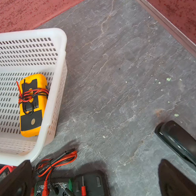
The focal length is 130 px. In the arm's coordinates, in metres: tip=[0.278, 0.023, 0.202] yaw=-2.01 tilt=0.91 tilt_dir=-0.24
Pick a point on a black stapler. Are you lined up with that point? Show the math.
Black stapler: pixel (188, 149)
Where the gripper would land if lowered straight down: (116, 161)
Error right in the picture ~ 0.121 m
Error up in the picture ~ 0.019 m
Picture right, in the arm's axes = (cos(yaw), sin(yaw)) = (cos(-2.01), sin(-2.01)) = (-0.425, -0.905)
Picture up, in the arm's axes = (-sin(yaw), cos(yaw)) = (0.905, -0.425)
Move = error right * picture right + error up * picture up = 0.121 * (-0.425, -0.905) + 0.019 * (0.905, -0.425) = (-0.034, -0.118) m
Target = tip + move = (0.278, 0.023) + (-0.034, -0.118) = (0.244, -0.095) m
Distance to move = sqrt((-0.034)**2 + (-0.118)**2) = 0.123 m
Lined up (within 0.02 m)? 0.123 >= 0.02, so no
